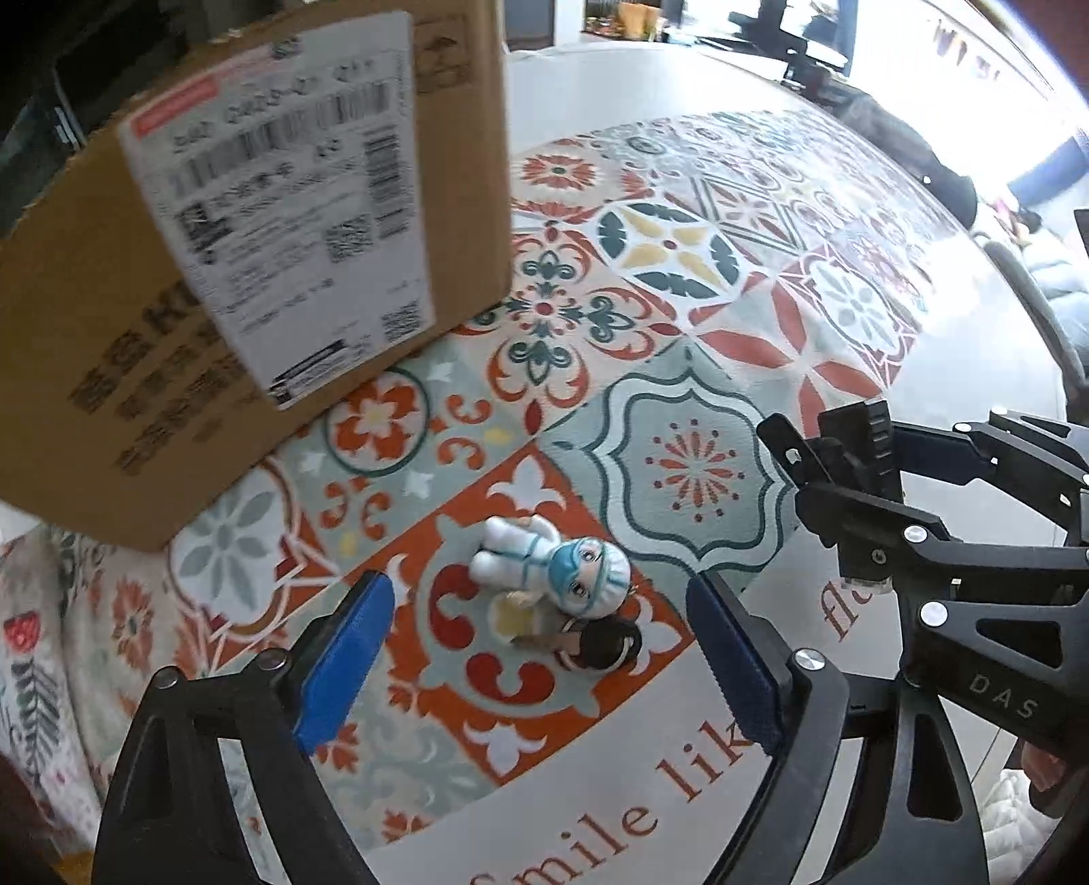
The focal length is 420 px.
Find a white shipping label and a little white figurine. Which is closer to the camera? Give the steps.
White shipping label: at (278, 176), depth ≈ 7.3 cm
Little white figurine: at (527, 557), depth ≈ 13.3 cm
Compare the depths: 7.3 < 13.3
Answer: white shipping label
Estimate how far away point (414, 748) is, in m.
0.12
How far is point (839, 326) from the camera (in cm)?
19.7
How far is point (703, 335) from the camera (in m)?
0.19
